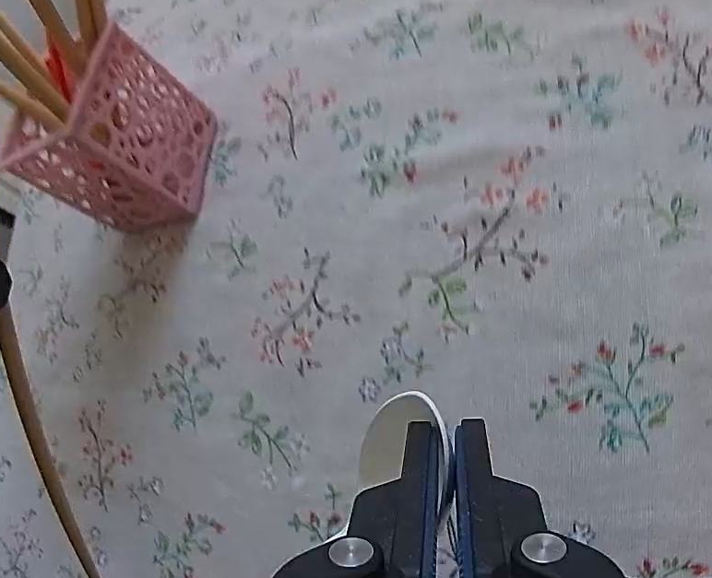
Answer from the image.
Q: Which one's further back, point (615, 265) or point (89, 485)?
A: point (89, 485)
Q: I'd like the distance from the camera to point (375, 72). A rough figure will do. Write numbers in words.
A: twenty-nine centimetres
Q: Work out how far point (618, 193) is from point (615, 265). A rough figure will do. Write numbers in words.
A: three centimetres
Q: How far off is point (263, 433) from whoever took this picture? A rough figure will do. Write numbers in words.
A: twenty-five centimetres
